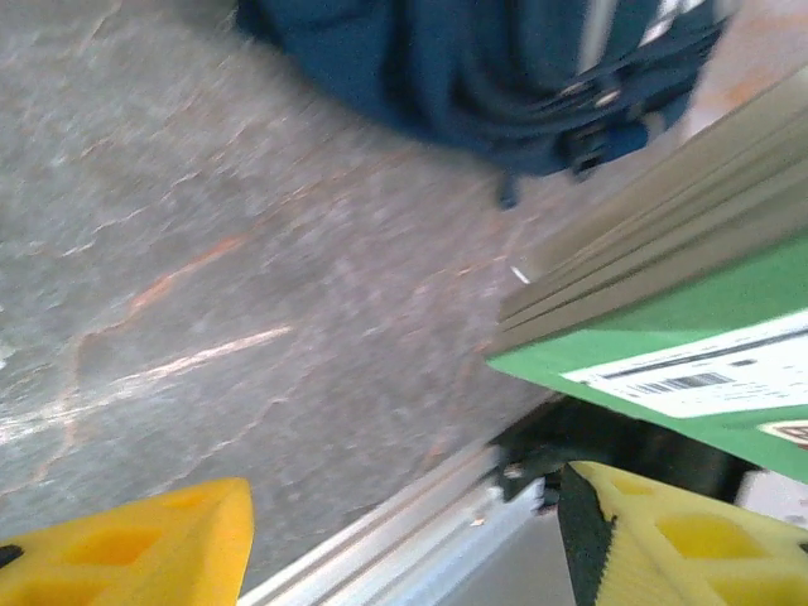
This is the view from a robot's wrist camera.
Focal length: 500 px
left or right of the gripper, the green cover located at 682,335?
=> Right
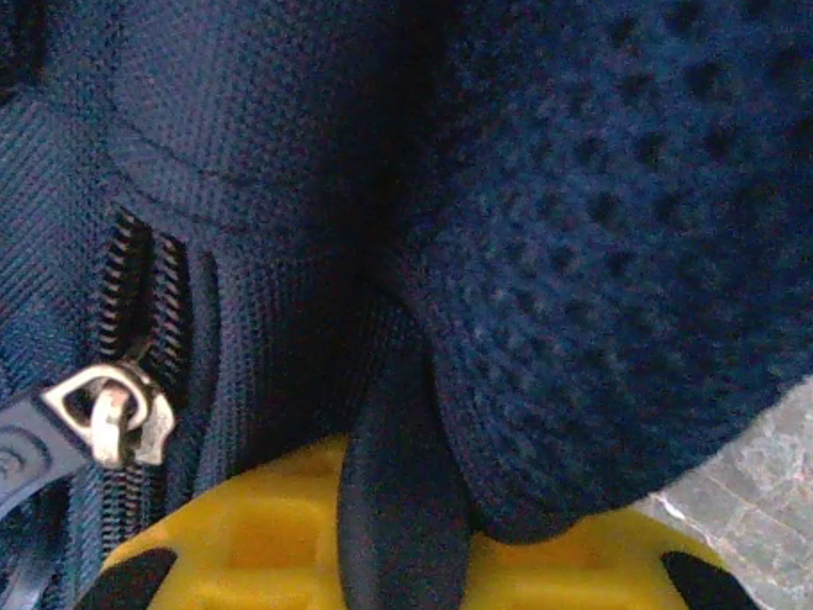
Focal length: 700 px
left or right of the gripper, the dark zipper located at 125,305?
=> Left
